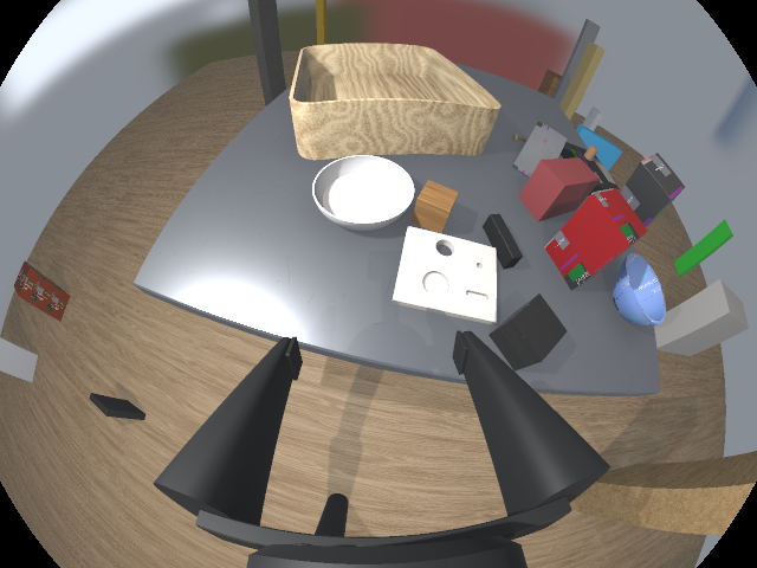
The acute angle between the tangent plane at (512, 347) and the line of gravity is 0°.
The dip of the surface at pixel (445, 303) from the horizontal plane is 1°.
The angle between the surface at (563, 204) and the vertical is 0°.
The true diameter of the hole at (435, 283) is 2.6 cm.
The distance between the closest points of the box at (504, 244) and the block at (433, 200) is 4.1 cm.
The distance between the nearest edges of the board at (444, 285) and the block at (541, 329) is 0.5 cm.
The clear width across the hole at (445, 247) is 2.0 cm.
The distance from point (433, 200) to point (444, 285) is 8.5 cm.
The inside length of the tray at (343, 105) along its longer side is 34.0 cm.
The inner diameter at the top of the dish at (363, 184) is 10.6 cm.
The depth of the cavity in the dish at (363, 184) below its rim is 2.0 cm.
